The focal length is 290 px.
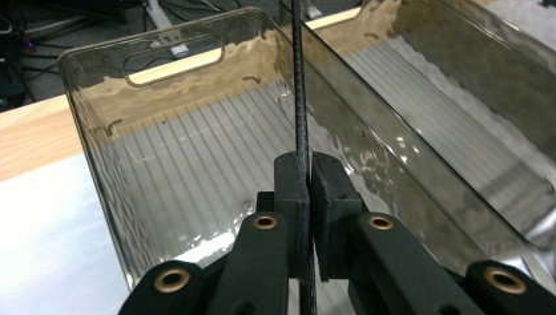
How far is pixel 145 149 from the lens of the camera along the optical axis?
9.64 inches

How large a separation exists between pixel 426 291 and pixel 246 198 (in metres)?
0.185

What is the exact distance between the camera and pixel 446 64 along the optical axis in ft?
1.005

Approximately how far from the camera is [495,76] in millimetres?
269

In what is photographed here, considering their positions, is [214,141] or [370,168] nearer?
[370,168]

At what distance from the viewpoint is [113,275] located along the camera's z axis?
195 mm

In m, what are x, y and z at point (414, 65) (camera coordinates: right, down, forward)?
(0.160, -0.107, 0.336)

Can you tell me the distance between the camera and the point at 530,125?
0.868 ft

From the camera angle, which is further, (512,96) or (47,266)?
(512,96)

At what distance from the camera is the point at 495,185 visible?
25.7cm

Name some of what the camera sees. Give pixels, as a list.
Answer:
- black chopstick [301,112]

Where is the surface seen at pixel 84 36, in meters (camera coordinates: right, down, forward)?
(-0.866, -0.542, 1.288)

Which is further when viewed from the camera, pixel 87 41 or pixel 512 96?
pixel 87 41

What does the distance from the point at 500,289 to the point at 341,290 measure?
0.160 meters

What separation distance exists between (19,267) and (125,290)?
0.240 feet

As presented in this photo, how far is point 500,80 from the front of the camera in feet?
0.873

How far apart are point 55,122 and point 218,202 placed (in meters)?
0.168

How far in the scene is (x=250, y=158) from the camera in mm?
248
